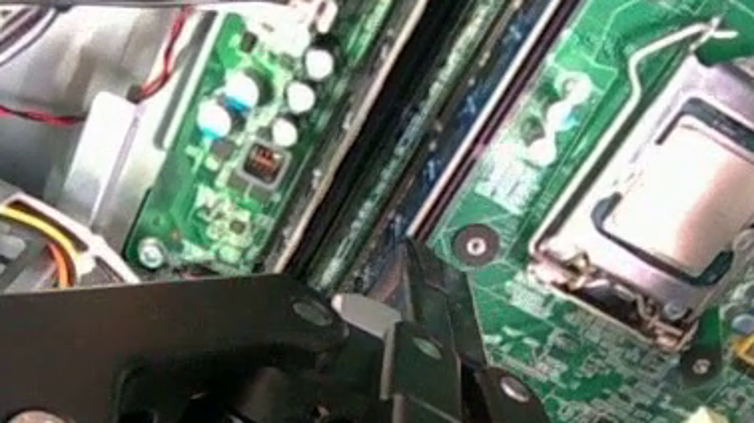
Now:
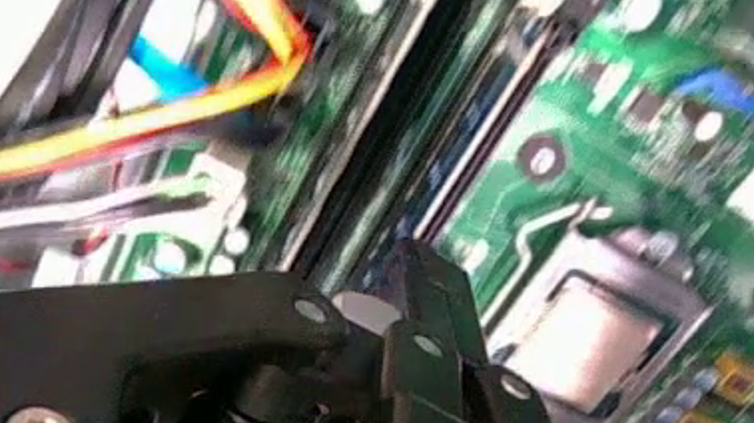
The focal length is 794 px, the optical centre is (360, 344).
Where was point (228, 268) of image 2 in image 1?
[308, 101]
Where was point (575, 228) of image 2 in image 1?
[694, 53]
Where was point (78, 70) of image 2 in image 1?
out of view
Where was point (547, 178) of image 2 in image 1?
out of view
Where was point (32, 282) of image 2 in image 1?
[83, 132]
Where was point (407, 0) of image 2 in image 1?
out of view
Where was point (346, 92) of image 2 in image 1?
out of view
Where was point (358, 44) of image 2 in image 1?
out of view
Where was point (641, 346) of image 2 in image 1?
out of view
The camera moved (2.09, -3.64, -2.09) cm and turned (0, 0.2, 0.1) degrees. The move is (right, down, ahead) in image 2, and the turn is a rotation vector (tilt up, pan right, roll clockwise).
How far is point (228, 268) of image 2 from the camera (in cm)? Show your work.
Match in image 1: (308, 101)
Lens distortion: small
Without the rotation = (308, 101) rotated by (0, -0.2, -0.1) degrees = (305, 101)
Parallax in y = 101 - 268 = -167 px
Pixels from centre = 101 - 344 = -243 px
Depth = (focal length * move down - pixels from centre * move ahead) / parallax = (794 * (-3.64) - (-243) * (-2.09)) / (-167) = (-2890.16 - 507.87) / (-167) = -3398.03 / (-167) = 20.3 cm
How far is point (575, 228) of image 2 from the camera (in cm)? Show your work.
Match in image 1: (694, 53)
Lens distortion: small
Without the rotation = (694, 53) rotated by (0, -0.2, -0.1) degrees = (690, 53)
Parallax in y = 53 - 228 = -175 px
Pixels from centre = 53 - 344 = -291 px
Depth = (focal length * move down - pixels from centre * move ahead) / parallax = (794 * (-3.64) - (-291) * (-2.09)) / (-175) = (-2890.16 - 608.19) / (-175) = -3498.35 / (-175) = 20.0 cm
